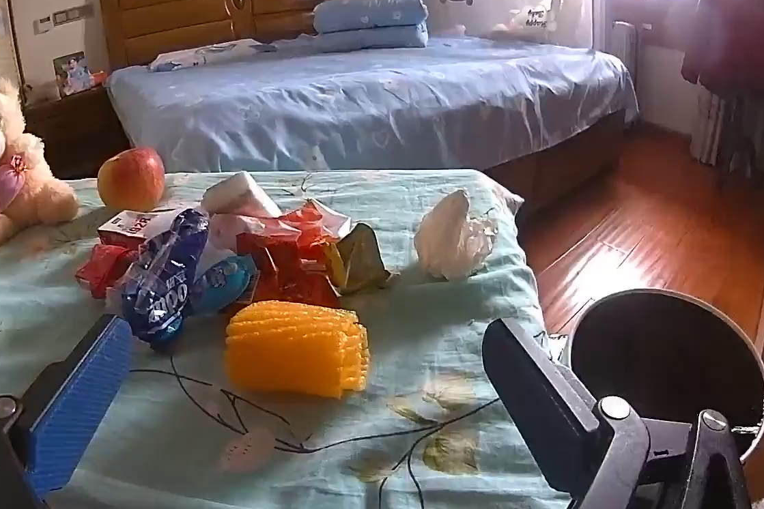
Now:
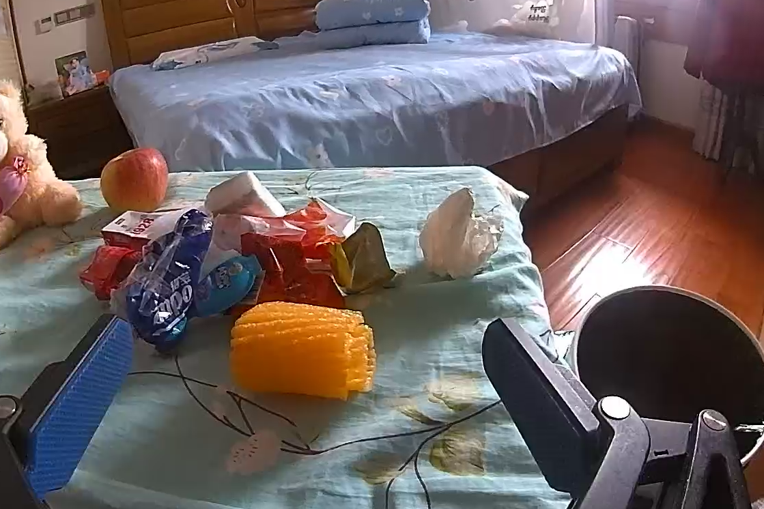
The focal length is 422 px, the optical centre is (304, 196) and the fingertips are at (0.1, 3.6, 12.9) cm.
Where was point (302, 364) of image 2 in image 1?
[297, 362]
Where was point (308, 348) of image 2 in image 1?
[303, 347]
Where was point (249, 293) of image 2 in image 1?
[244, 292]
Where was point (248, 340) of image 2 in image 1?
[242, 338]
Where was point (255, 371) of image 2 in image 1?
[249, 370]
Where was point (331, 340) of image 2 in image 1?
[325, 339]
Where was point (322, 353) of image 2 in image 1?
[317, 352]
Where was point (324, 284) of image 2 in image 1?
[319, 284]
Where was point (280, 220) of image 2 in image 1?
[275, 221]
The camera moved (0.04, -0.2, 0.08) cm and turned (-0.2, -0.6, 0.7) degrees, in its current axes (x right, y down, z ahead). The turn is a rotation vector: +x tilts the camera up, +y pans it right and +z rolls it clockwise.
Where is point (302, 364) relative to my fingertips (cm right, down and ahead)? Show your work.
Match in image 1: (297, 362)
Lens distortion: small
Without the rotation = (297, 362) rotated by (0.2, 0.6, -0.7) degrees = (303, 360)
Parallax in y = 360 − 364 = -4 px, too small to triangulate
Depth ≈ 20.6 cm
Right of the camera ≈ -0.1 cm
Down from the camera ≈ 8.7 cm
Offset = (right, down, depth) − fingertips = (-0.1, 8.7, 20.6) − (0.1, 3.6, 12.9) = (-0.2, 5.1, 7.7) cm
Between the fingers? no
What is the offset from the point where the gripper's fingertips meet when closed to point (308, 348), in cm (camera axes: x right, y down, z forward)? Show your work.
Match in image 1: (303, 347)
Lens distortion: small
Without the rotation = (303, 347) rotated by (0.2, 0.6, -0.7) degrees = (309, 345)
Parallax in y = 345 − 348 = -3 px, too small to triangulate
Depth ≈ 20.7 cm
Right of the camera ≈ 0.2 cm
Down from the camera ≈ 7.8 cm
Offset = (right, down, depth) − fingertips = (0.2, 7.8, 20.7) − (0.1, 3.6, 12.9) = (0.1, 4.2, 7.8) cm
Between the fingers? no
